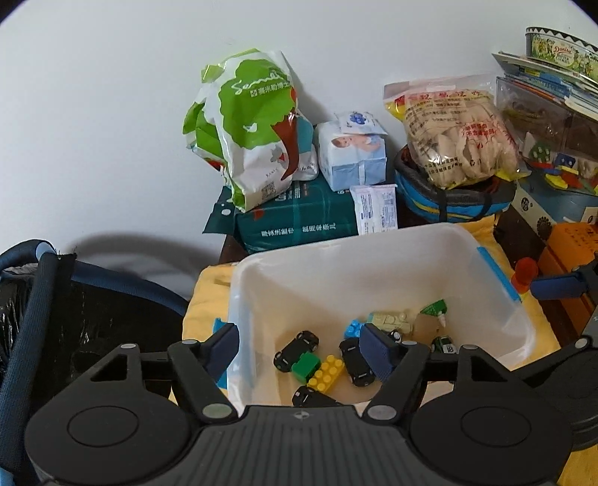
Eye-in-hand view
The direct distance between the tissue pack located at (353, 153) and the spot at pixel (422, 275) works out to 9.1 inches.
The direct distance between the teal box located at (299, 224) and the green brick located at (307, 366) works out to 10.2 inches.
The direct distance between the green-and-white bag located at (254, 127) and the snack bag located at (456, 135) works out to 14.0 inches.
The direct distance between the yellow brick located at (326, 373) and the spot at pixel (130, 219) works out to 27.6 inches.
